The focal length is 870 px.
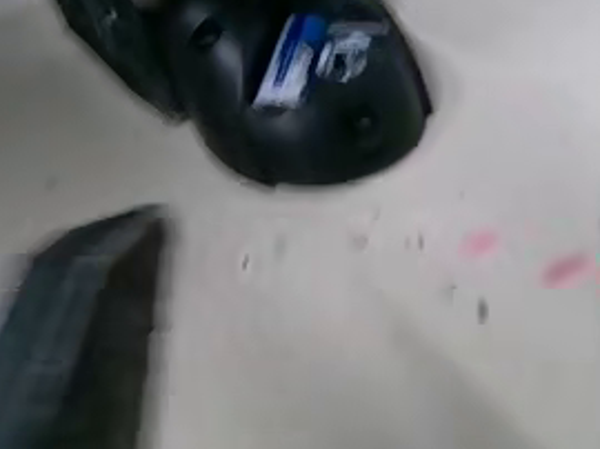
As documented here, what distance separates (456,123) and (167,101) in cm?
7.7

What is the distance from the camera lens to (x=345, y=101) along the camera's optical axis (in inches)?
8.20

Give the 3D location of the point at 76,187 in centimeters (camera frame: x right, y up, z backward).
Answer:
(-5.7, 0.9, -22.3)

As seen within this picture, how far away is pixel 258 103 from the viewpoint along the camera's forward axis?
0.209m

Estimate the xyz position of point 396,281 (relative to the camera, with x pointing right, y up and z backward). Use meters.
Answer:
(0.021, -0.012, -0.192)

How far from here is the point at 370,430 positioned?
165mm

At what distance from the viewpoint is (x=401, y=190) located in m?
0.213

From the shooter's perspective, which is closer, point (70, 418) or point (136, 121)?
point (70, 418)

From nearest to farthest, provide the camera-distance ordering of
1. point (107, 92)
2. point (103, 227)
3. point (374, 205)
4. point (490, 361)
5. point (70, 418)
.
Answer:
point (70, 418)
point (103, 227)
point (490, 361)
point (374, 205)
point (107, 92)

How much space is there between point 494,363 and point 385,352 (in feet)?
0.071

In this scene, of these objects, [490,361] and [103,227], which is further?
[490,361]

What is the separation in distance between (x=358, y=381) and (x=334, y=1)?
0.328 ft

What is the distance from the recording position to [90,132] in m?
0.238

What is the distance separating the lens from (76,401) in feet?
0.217

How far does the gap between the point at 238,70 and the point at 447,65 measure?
0.221 feet

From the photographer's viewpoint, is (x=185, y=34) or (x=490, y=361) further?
(x=185, y=34)

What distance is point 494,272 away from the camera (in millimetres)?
191

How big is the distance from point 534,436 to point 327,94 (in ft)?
0.301

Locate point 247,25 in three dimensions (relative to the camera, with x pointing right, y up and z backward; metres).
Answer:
(-0.013, 0.050, -0.216)

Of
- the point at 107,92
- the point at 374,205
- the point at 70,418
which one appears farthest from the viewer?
the point at 107,92

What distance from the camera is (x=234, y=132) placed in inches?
8.39

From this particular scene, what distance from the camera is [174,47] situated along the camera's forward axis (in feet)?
0.738

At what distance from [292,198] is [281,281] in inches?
1.05
